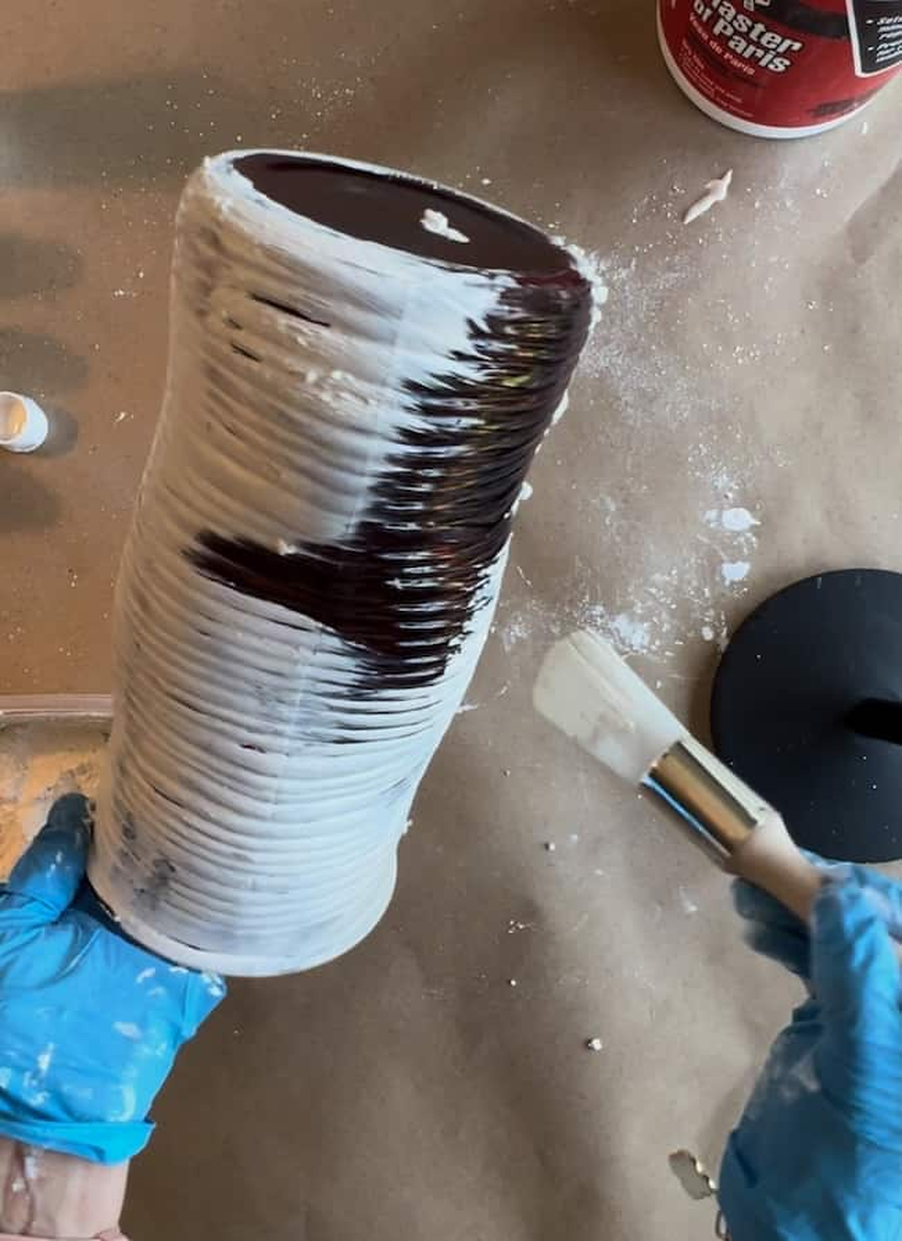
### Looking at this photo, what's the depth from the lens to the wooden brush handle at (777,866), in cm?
56.6 centimetres

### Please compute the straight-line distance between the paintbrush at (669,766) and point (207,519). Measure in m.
0.183 metres

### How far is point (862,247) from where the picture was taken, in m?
0.761 metres

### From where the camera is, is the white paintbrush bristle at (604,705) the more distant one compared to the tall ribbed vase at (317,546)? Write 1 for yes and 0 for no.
1

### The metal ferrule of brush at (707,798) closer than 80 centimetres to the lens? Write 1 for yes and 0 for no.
1

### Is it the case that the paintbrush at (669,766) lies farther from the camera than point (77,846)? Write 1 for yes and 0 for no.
0

